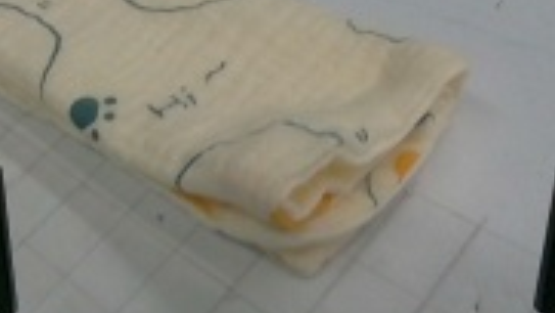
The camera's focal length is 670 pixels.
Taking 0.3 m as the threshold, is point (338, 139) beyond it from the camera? No
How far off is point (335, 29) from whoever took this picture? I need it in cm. Roughly 18.6 cm
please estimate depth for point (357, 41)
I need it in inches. Roughly 7.2 in
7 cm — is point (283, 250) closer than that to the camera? No
